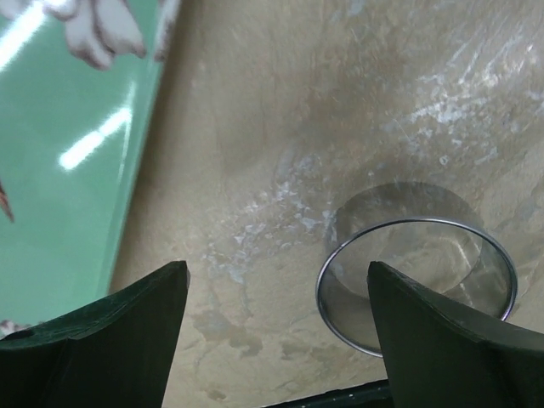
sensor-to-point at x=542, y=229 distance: 6.6 inches
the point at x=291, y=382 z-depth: 9.8 inches
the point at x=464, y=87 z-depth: 5.6 inches
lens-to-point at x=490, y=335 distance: 2.9 inches
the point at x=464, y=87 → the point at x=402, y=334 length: 3.9 inches
